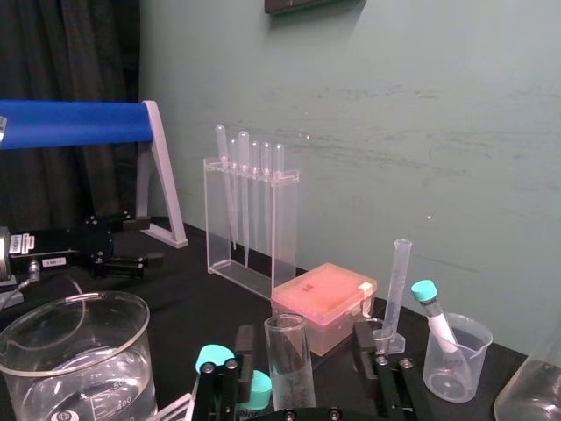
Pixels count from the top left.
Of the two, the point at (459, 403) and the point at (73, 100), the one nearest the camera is the point at (459, 403).
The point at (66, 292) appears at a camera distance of 51.0cm.
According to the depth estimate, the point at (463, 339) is 34.4cm from the camera.
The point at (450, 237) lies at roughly 67.7cm from the camera.
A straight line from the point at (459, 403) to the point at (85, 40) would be 99.6cm long.
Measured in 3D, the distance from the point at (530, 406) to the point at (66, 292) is 57.7cm.
